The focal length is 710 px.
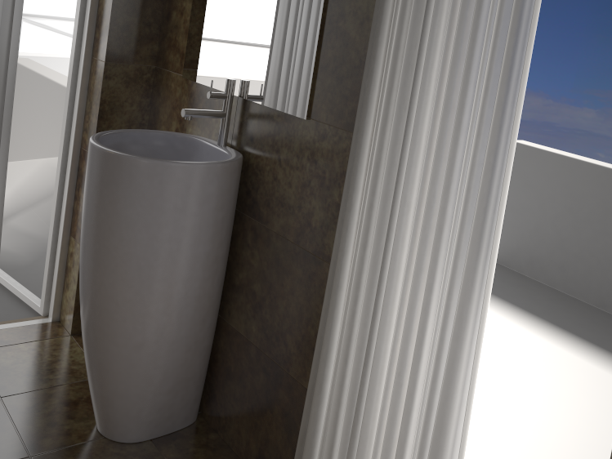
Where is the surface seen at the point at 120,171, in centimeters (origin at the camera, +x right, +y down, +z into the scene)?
(-51, -16, 197)

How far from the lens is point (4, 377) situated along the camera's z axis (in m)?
2.57

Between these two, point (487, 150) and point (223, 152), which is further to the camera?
point (223, 152)

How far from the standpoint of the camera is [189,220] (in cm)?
204

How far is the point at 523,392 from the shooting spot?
304cm

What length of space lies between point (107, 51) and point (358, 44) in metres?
1.21

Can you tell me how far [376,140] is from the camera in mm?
1685

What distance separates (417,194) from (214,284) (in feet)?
2.66

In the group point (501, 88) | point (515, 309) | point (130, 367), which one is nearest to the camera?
point (501, 88)

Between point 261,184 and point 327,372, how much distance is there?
593mm

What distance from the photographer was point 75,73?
2751 millimetres

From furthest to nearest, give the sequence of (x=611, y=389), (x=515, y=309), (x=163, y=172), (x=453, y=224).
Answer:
(x=515, y=309) > (x=611, y=389) > (x=163, y=172) > (x=453, y=224)

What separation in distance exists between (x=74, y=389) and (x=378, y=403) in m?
1.24

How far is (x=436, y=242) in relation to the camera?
156cm

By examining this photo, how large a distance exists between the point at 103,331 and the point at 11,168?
1364 mm

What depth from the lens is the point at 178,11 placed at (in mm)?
2557

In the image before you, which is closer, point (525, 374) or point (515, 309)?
point (525, 374)

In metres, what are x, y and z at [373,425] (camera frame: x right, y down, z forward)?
(0.16, 0.45, 1.78)

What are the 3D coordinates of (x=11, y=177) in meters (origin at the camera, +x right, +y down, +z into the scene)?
(-1.29, -0.23, 3.18)

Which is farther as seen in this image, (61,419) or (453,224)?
(61,419)

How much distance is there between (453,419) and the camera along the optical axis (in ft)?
5.17

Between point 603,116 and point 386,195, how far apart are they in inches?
567

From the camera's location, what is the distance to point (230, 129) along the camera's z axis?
2300 millimetres
